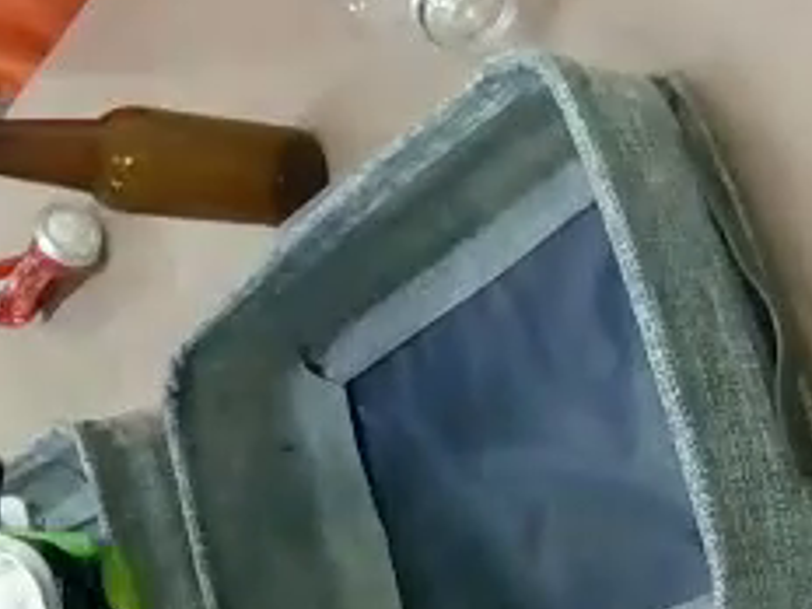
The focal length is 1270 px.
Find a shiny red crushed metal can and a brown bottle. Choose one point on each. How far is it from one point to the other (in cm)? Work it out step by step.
Shiny red crushed metal can: pixel (29, 281), depth ≈ 88.5 cm
Brown bottle: pixel (183, 166), depth ≈ 60.9 cm
Gap across the image ≈ 13.1 cm
Depth gap = 88.5 - 60.9 = 27.6 cm
Distance = √(gap across the image² + depth gap²) = √(13.1² + 27.6²) = 30.6 cm
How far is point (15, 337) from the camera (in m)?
0.99
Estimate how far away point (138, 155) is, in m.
0.59
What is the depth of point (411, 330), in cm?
58.6
